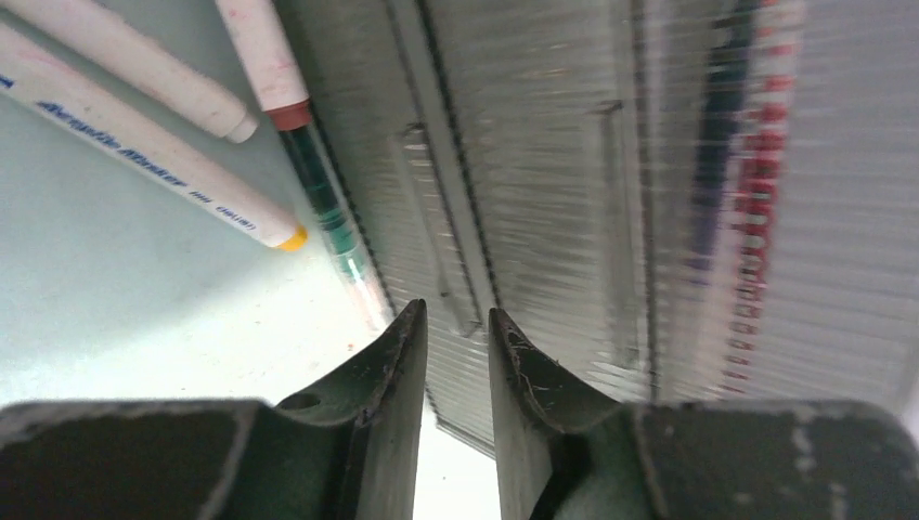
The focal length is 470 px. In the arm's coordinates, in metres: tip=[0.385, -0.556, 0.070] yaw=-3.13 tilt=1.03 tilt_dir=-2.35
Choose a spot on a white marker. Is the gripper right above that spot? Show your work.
White marker: pixel (39, 81)
Where the gripper would land: (359, 288)
Gap right in the picture ≈ -0.084 m
Gap up in the picture ≈ 0.066 m
Picture right, in the arm's axes = (cos(yaw), sin(yaw)) = (cos(-3.13), sin(-3.13)) = (-1.000, -0.012)
Picture up, in the arm's axes = (-sin(yaw), cos(yaw)) = (0.012, -1.000)
Move = gap right × picture right + gap up × picture up = -0.084 × (-1.000, -0.012) + 0.066 × (0.012, -1.000) = (0.085, -0.065) m
Target = tip + move = (0.385, -0.556) + (0.085, -0.065) = (0.470, -0.621) m
Distance to move = √(0.085² + (-0.065)²) = 0.107 m
Lined up (within 0.02 m)? 0.107 ≥ 0.02, so no
